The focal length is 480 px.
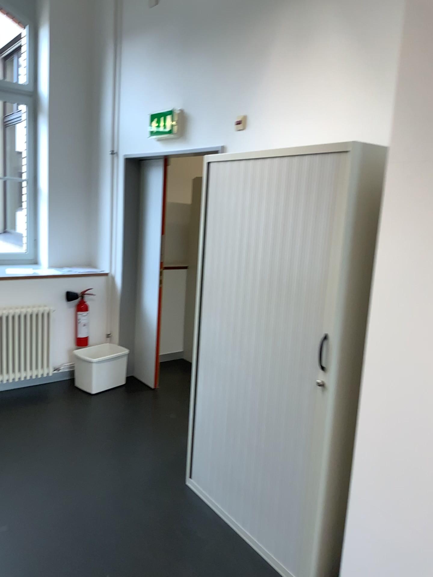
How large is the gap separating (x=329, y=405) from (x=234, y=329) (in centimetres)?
65

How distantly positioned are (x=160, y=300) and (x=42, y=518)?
101 inches

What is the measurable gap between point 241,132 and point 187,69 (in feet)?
2.60

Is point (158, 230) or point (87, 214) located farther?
point (87, 214)

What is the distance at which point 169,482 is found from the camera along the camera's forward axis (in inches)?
111

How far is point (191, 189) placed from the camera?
4711 millimetres

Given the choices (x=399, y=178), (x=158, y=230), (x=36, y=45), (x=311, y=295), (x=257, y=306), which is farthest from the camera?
(x=36, y=45)

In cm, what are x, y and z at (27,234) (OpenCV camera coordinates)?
(-186, -47, 473)

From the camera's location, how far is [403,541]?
167cm

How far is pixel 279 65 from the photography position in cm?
269

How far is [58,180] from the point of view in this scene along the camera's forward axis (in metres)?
4.50

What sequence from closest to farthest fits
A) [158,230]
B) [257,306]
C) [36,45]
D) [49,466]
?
[257,306], [49,466], [158,230], [36,45]

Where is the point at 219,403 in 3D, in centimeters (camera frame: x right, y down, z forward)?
(2, 64, 254)

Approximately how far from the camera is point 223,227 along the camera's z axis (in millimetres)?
2436

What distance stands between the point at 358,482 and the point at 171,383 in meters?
2.77

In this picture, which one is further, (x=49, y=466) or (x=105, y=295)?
(x=105, y=295)

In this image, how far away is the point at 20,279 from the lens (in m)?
4.00

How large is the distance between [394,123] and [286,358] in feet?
3.36

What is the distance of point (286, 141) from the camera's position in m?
2.68

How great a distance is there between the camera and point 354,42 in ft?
7.58

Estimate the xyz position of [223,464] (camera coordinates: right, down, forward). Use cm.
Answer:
(4, 96, 252)

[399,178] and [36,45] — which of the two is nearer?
[399,178]

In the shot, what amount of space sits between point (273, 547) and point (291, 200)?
1587 mm
